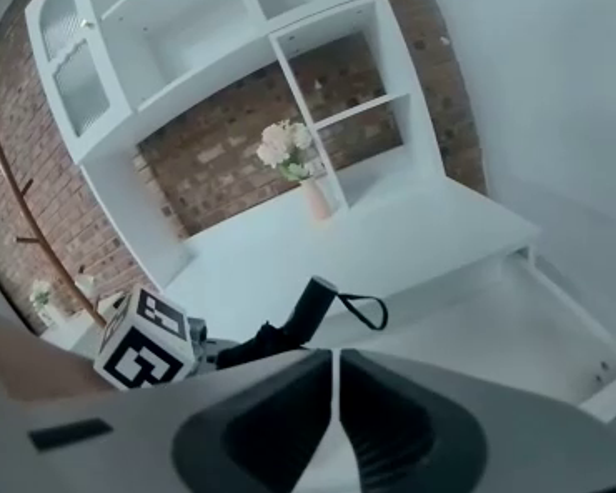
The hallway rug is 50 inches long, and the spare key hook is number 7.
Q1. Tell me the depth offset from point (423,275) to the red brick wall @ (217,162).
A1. 0.574 meters

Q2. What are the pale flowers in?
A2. The pale flowers are in a pink vase.

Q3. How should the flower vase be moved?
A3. Grip the vase gently around its body and keep it upright so it doesn't tip over.

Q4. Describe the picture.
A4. A gripper faces a white desk with shelves against a brick wall, with a vase of flowers on the desk and a black object with a strap near a cube with black-and-white markers.

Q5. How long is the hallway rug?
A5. The hallway rug is 50 inches long.

